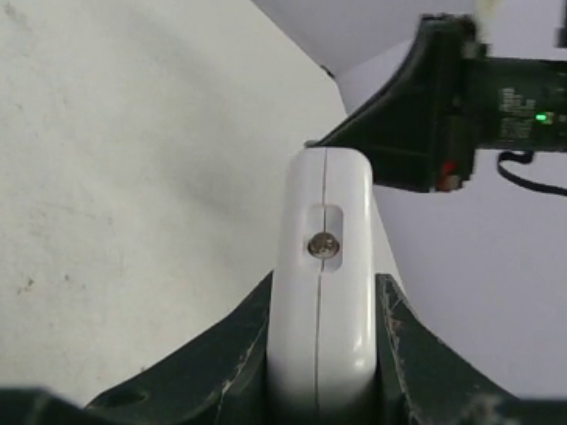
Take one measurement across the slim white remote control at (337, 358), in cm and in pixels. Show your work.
Actual size ≈ 1.6 cm
Endpoints: (267, 358), (376, 358)
Size in the image = 376 − 267 = 109 px
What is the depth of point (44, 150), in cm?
34.1
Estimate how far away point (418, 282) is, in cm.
89.6
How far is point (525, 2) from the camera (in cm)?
92.7
